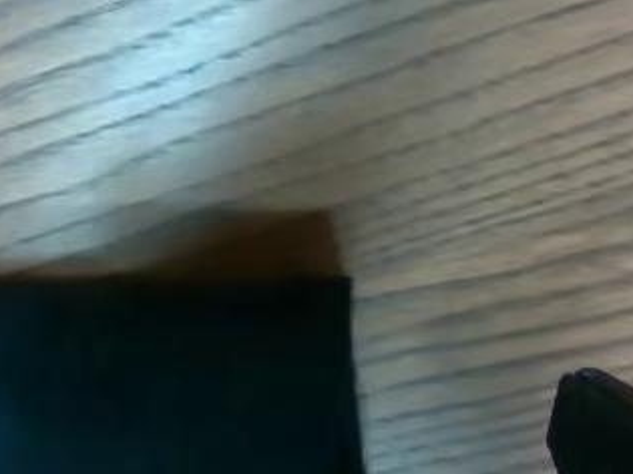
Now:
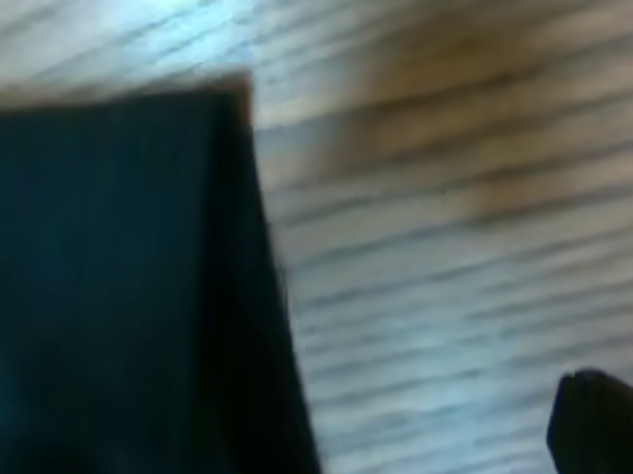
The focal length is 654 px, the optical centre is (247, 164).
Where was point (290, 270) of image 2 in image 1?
[366, 395]
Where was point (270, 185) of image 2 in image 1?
[358, 336]
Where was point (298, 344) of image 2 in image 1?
[367, 451]
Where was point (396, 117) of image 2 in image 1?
[446, 293]
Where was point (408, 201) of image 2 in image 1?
[450, 350]
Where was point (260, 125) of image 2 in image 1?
[357, 294]
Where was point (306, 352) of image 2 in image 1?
[372, 457]
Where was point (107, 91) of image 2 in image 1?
[250, 264]
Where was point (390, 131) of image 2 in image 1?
[442, 302]
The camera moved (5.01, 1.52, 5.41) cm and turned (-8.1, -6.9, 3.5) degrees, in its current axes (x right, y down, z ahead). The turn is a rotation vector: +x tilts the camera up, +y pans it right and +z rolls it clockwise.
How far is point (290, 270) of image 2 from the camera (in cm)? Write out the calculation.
In image 1: (366, 395)
Lens distortion: small
With the camera's turn undone = (366, 395) rotated by (8.1, 6.9, -3.5) degrees = (455, 291)
Parallax in x = 455 − 290 = 165 px
Pixels from centre = 455 − 247 = 208 px
Depth = (focal length × move right − pixels from centre × move ahead) ÷ parallax = (654 × 5.01 − 208 × 5.41) ÷ 165 = (3276.54 − 1125.28) ÷ 165 = 2151.26 ÷ 165 = 13.0 cm
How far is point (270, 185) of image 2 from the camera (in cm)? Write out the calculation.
In image 1: (358, 336)
Lens distortion: small
With the camera's turn undone = (358, 336) rotated by (8.1, 6.9, -3.5) degrees = (445, 234)
Parallax in x = 445 − 270 = 175 px
Pixels from centre = 445 − 247 = 198 px
Depth = (focal length × move right − pixels from centre × move ahead) ÷ parallax = (654 × 5.01 − 198 × 5.41) ÷ 175 = (3276.54 − 1071.18) ÷ 175 = 2205.36 ÷ 175 = 12.6 cm
